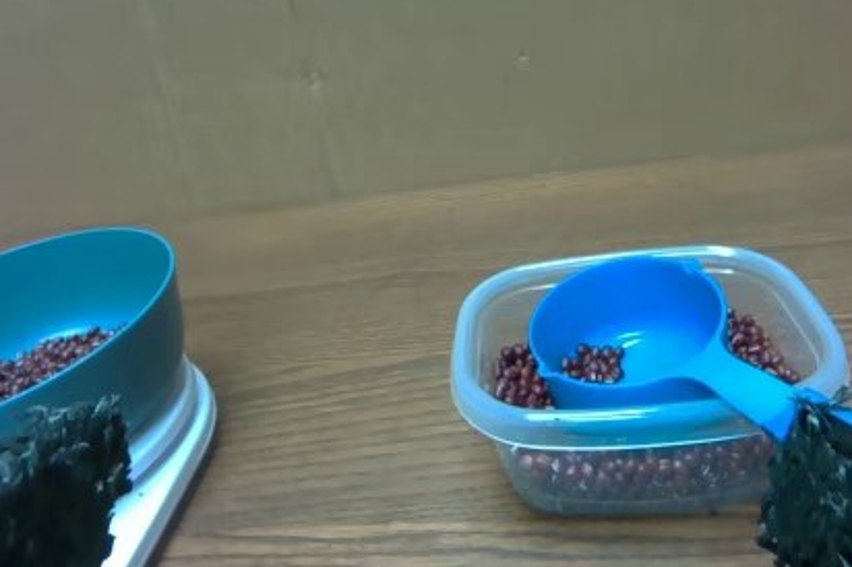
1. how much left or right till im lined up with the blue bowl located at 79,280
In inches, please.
9.1 in to the left
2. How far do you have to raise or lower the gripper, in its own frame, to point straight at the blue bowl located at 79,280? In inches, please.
5.7 in down
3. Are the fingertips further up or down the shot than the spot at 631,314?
down
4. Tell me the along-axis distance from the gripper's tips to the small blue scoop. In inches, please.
8.4 in
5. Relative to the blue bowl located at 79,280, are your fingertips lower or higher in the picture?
lower
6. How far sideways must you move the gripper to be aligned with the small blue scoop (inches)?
3.6 in to the right
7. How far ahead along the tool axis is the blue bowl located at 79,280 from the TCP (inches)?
10.7 in
